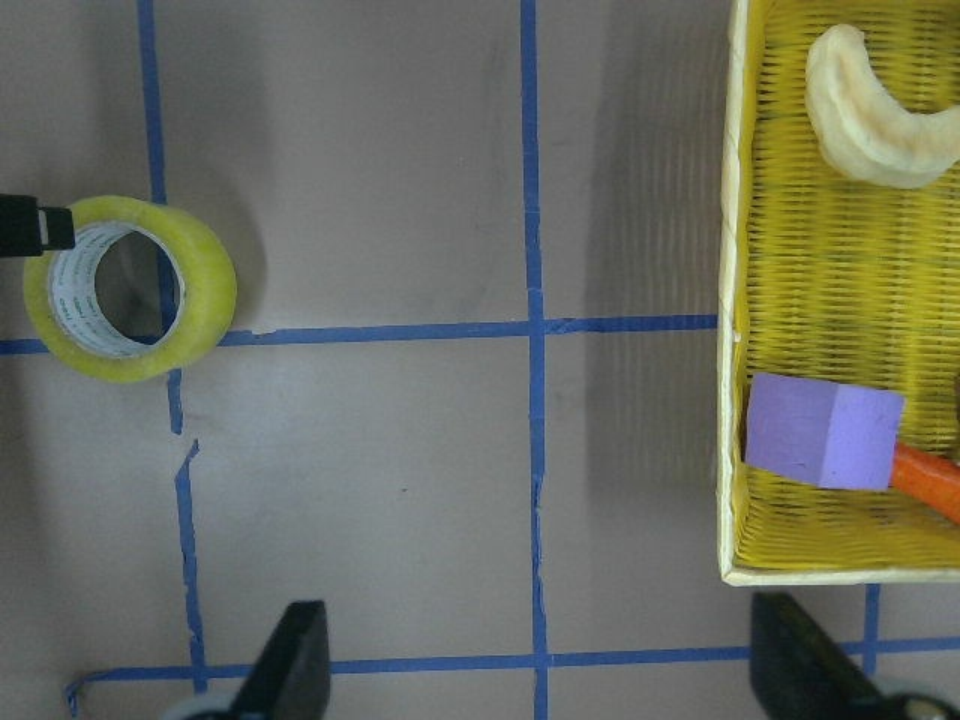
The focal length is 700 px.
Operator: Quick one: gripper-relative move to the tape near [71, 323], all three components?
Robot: left by 10.4 in; up by 2.0 in; forward by 10.6 in
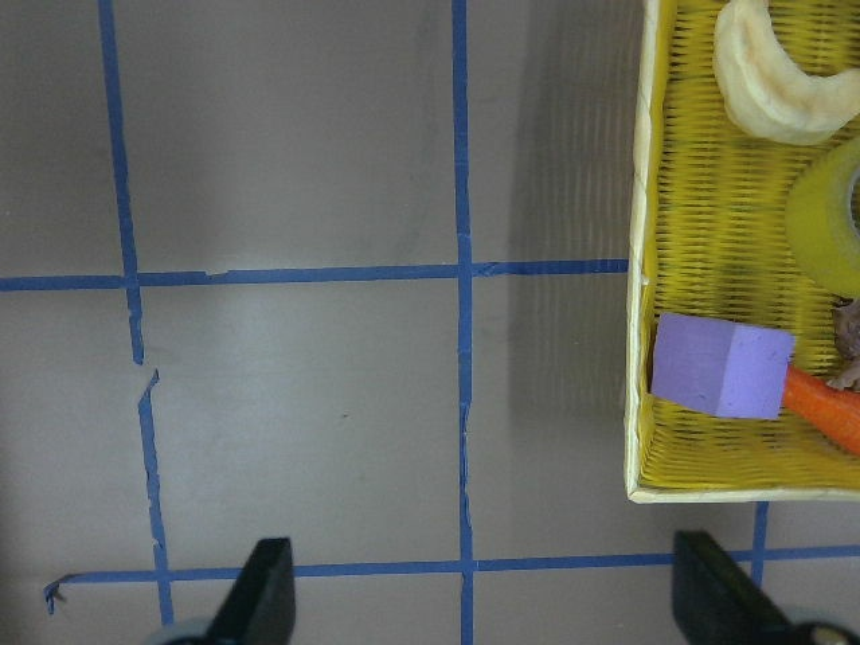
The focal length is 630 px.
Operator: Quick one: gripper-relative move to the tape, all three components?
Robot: right by 9.4 in; up by 3.4 in; forward by 10.0 in
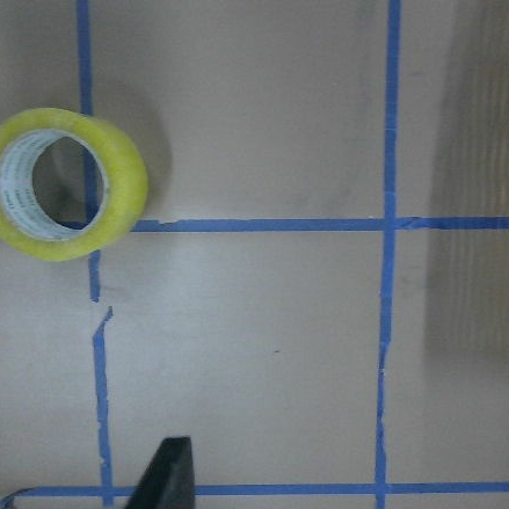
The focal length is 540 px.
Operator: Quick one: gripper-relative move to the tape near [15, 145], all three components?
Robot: left by 9.0 in; up by 4.2 in; forward by 9.5 in
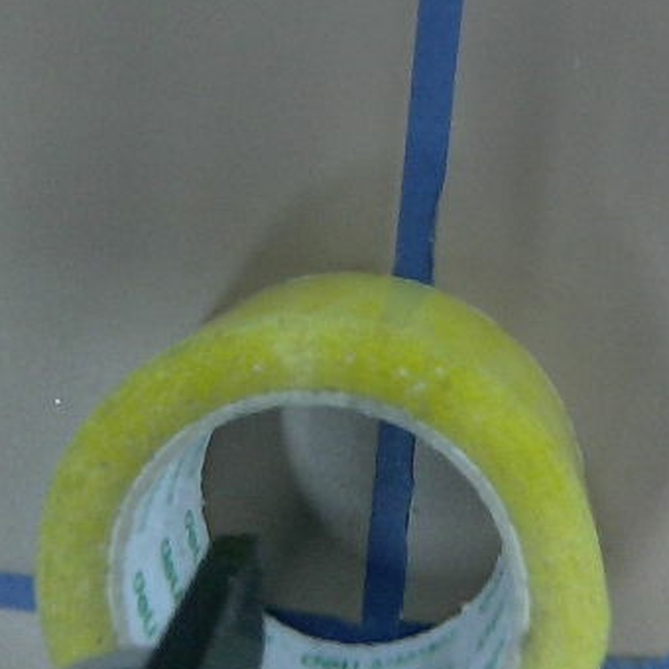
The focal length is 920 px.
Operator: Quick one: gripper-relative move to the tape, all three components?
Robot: left by 0.7 in; up by 1.4 in; forward by 0.3 in
